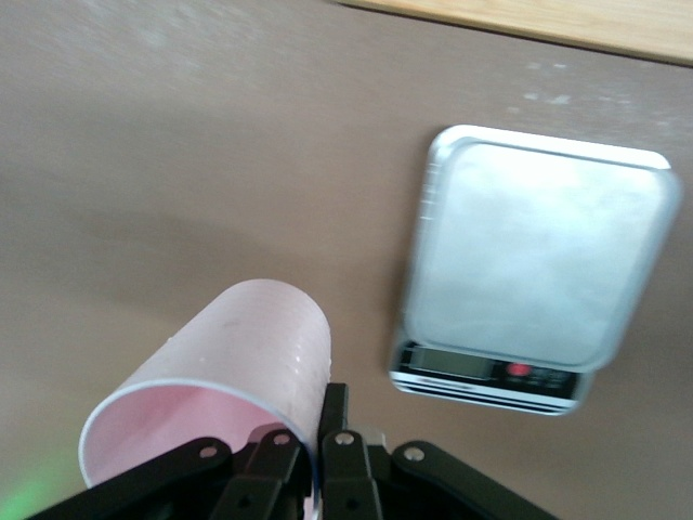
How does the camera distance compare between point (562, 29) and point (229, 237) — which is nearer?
point (562, 29)

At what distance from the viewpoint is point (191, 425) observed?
158mm

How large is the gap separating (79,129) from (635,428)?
1.632 ft

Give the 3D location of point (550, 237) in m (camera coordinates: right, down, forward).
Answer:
(0.125, -0.017, 0.261)

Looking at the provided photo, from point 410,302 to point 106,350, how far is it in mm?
275

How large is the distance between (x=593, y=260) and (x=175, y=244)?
0.299m

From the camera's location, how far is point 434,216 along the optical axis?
0.868ft

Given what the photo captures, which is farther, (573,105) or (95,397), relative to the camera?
(95,397)

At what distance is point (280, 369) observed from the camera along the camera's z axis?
4.94 inches

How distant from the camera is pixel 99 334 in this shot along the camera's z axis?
0.365 metres

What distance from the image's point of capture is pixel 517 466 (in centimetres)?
37.3

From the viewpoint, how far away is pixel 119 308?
0.354 m

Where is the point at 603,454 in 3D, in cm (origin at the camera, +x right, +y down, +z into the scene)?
(21.9, 16.4, 35.9)

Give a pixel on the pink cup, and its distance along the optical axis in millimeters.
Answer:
[250,347], 129 millimeters

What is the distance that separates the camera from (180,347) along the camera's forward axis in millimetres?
128

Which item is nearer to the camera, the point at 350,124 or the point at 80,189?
the point at 350,124

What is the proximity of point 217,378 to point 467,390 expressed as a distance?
0.258m

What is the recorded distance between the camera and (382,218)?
30.6cm
